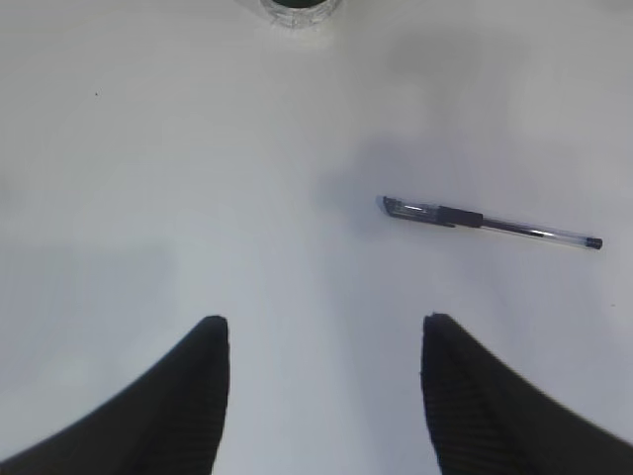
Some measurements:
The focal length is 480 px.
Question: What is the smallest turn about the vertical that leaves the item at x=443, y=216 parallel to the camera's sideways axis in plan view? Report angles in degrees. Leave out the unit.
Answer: 10

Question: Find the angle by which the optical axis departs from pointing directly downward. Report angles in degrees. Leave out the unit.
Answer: 11

